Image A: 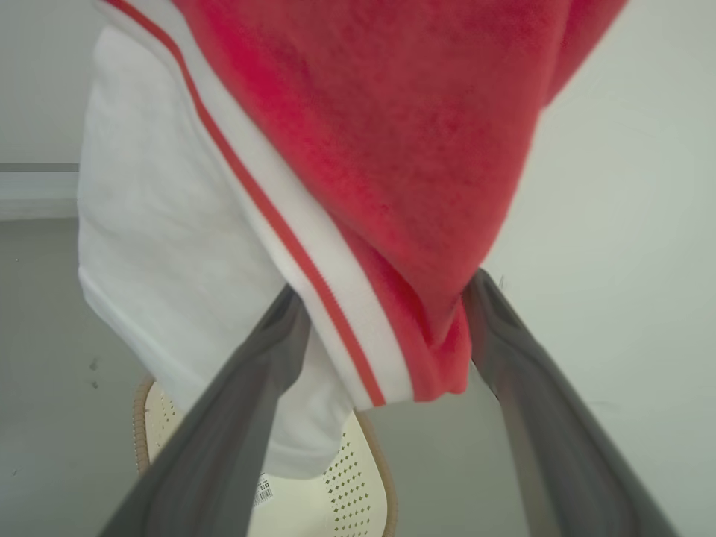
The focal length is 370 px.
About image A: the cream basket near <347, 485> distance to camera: 0.483 m
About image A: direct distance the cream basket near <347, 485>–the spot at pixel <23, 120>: 0.770 m
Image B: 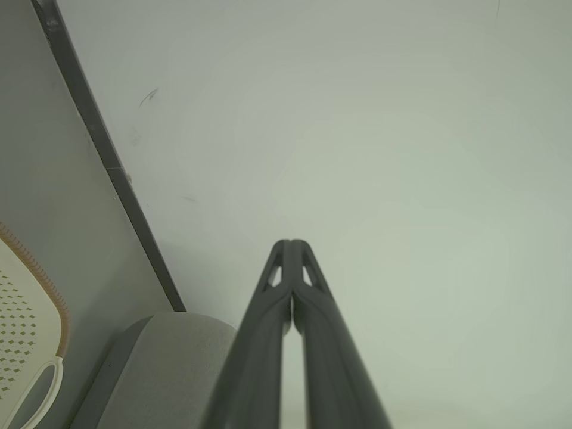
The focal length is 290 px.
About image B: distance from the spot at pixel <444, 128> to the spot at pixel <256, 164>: 0.275 m
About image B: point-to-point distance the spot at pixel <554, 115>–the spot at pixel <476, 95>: 0.119 m
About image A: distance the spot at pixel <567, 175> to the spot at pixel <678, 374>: 0.372 m
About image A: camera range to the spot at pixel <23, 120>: 0.616 m
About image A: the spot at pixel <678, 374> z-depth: 0.518 m
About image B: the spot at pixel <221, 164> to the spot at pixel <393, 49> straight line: 0.287 m
